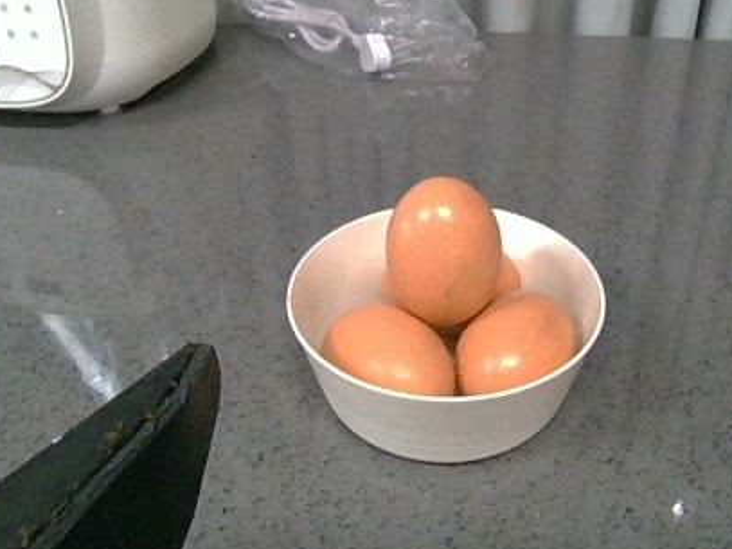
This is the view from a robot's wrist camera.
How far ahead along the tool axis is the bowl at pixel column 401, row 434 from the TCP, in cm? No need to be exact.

10 centimeters or so.

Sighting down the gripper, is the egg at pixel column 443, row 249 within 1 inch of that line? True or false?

false

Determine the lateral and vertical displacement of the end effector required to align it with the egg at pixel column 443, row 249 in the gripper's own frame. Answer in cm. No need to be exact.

Shift 1 centimeter to the left and 7 centimeters down.

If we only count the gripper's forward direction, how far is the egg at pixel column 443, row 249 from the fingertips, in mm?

The egg at pixel column 443, row 249 is 134 millimeters ahead.

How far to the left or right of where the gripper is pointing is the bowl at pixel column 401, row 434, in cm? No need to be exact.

Probably 2 centimeters to the left.

